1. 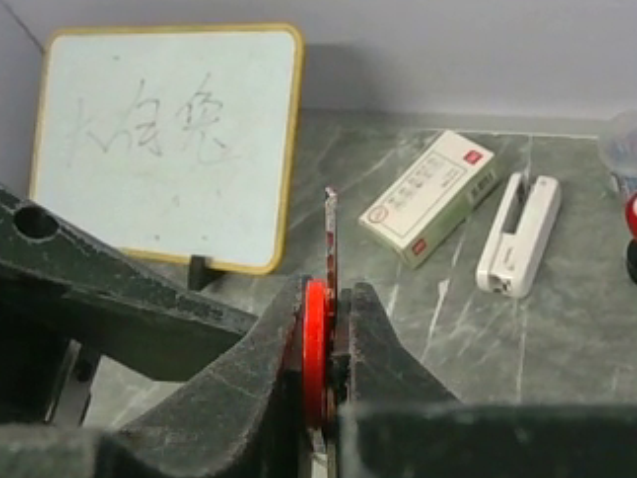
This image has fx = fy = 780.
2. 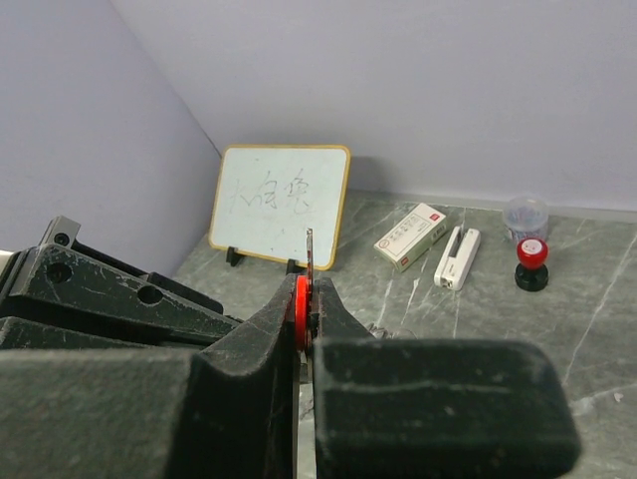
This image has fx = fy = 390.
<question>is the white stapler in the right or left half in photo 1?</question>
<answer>Right</answer>
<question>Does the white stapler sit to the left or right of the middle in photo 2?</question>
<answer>Right</answer>
